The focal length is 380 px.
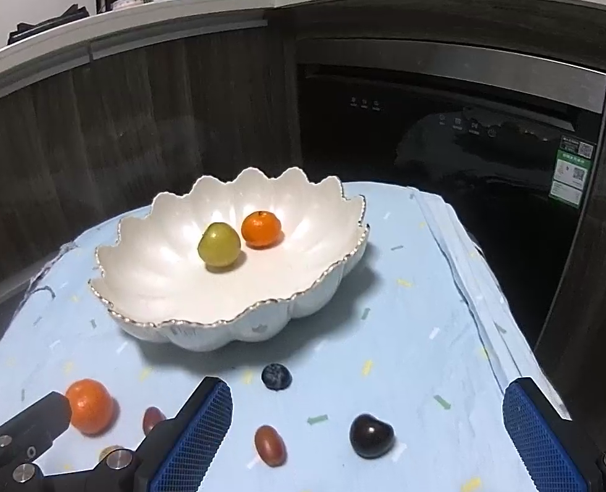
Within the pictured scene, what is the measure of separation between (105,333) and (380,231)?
332mm

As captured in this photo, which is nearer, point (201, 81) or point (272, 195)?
point (272, 195)

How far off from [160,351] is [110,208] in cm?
44.5

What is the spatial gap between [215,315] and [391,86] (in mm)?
437

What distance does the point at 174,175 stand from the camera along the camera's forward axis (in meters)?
0.721

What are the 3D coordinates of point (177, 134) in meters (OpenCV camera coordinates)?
(-0.246, -0.215, 0.689)

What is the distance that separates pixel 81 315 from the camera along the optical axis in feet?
1.250

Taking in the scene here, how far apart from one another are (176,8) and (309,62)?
284 mm

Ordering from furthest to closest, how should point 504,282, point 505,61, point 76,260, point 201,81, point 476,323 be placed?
point 201,81
point 504,282
point 76,260
point 505,61
point 476,323

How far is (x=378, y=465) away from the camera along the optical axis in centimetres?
21.1

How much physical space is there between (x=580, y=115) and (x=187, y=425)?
463mm

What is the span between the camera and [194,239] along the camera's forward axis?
0.464 m

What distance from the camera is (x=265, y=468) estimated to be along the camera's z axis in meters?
0.220

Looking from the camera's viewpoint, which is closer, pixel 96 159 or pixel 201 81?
pixel 96 159

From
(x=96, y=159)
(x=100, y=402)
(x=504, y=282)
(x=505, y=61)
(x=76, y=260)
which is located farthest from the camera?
(x=96, y=159)

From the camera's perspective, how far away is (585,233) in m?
0.377

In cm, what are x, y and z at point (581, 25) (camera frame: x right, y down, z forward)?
(28.8, -25.5, 28.2)

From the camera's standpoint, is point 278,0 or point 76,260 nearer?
point 76,260

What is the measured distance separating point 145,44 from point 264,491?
680 millimetres

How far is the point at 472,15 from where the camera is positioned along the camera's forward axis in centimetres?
39.1

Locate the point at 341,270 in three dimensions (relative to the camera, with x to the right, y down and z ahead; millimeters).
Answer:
(30, 19, 295)

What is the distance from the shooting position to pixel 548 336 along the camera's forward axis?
1.565 ft

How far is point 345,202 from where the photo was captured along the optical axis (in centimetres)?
40.6
